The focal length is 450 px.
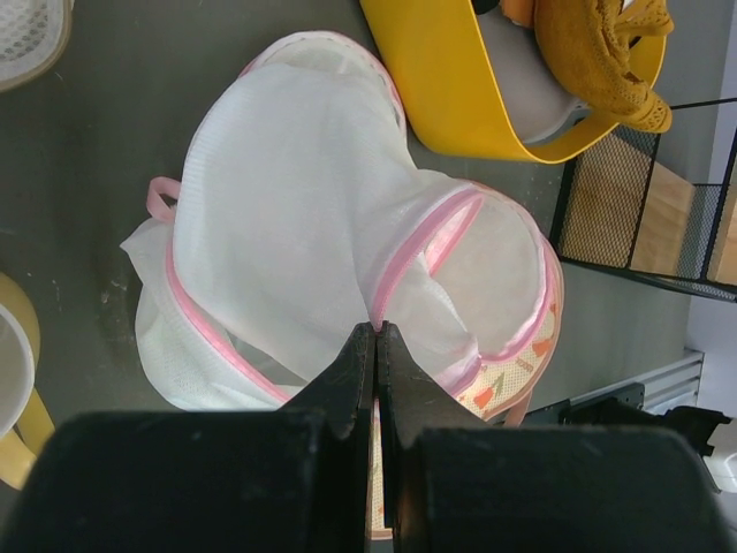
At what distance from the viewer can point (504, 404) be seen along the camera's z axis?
0.446 metres

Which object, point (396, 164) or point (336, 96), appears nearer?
point (396, 164)

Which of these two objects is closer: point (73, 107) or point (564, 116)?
point (73, 107)

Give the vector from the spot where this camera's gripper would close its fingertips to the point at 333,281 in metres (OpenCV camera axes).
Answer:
(-0.015, -0.018, 0.008)

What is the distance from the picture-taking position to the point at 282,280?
17.0cm

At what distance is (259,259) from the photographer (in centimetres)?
17.5

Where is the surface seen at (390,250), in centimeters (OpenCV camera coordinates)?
(0.5, -0.8, 13.6)

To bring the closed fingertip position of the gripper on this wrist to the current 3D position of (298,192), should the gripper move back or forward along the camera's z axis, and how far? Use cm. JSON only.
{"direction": "forward", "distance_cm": 2.0}

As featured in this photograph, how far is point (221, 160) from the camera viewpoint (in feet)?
0.602

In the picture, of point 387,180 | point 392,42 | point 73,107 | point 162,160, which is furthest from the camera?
point 392,42

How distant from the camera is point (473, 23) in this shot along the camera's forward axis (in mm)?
253

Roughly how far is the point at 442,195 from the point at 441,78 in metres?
0.200

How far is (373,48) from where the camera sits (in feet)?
1.142

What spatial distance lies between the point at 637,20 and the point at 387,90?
0.573ft

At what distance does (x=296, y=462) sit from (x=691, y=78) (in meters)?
0.801

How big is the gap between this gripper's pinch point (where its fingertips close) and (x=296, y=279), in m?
0.039

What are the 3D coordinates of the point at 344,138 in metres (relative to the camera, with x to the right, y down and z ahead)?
(-0.011, -0.050, 0.164)

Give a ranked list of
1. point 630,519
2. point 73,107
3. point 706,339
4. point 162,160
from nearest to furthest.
point 630,519 → point 73,107 → point 162,160 → point 706,339

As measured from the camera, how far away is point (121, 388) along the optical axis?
0.291m

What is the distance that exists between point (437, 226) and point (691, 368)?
2.788 ft

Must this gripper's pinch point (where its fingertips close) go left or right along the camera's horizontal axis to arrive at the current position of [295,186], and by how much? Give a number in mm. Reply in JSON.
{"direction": "left", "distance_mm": 31}

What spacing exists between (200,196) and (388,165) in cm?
8.3

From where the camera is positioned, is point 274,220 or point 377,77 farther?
point 377,77

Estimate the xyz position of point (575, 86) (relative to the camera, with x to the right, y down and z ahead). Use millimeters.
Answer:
(140, -132, 311)

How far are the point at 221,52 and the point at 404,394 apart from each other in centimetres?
28.6

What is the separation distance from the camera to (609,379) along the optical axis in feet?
2.054

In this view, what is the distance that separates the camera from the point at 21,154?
0.804 ft
